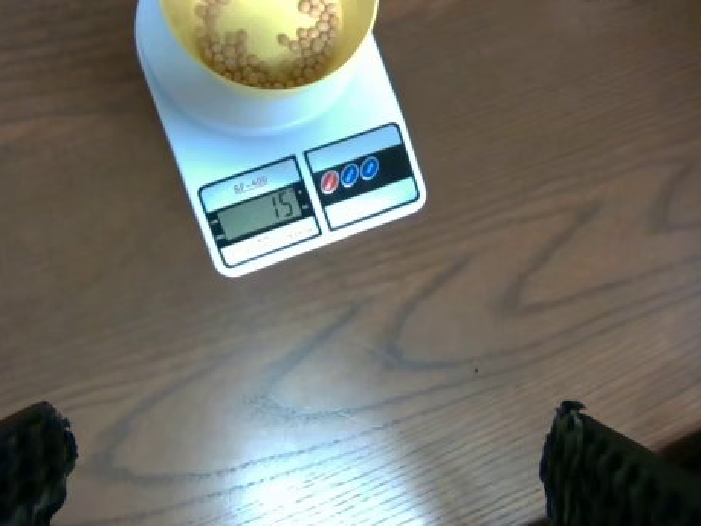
Q: Let me know the depth of the spot at (634, 474).
A: Approximately 0.074 m.
Q: Let me know the depth of the spot at (303, 413).
A: Approximately 0.340 m.
Q: Let me know the depth of the spot at (129, 251).
A: Approximately 0.322 m.
